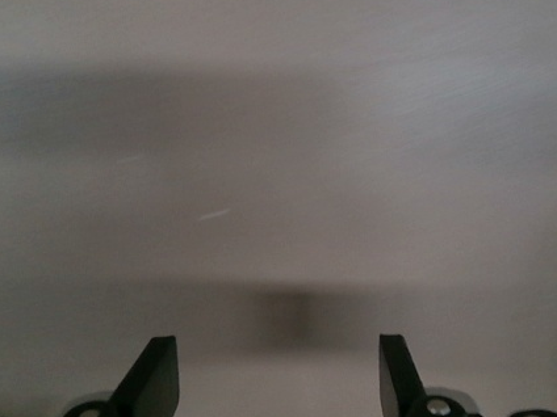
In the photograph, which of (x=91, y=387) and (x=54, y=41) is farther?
(x=91, y=387)

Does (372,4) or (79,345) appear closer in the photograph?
(372,4)

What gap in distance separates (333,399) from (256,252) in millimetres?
67

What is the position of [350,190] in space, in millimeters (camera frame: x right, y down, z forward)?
(27, -7, 190)

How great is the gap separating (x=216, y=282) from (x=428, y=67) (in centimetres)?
11.3

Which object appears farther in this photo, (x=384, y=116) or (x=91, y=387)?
(x=91, y=387)

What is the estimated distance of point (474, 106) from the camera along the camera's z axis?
183mm

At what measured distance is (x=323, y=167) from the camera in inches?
7.41

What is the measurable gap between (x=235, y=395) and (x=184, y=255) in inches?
2.36

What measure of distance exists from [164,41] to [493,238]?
143 mm

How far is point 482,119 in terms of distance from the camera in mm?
184

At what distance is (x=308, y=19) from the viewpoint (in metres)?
0.178

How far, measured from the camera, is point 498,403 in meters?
0.205

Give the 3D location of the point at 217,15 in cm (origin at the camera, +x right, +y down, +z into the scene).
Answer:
(-2.2, -6.9, 17.8)

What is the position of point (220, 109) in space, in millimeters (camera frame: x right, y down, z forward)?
(-21, -36, 185)

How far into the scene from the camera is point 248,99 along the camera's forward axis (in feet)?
0.602

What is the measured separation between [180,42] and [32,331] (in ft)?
0.403

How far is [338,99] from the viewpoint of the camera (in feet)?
0.601

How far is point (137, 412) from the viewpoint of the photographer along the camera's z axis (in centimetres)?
12.5

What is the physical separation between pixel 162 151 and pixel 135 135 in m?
0.011

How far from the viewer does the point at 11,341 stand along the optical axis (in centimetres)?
20.3
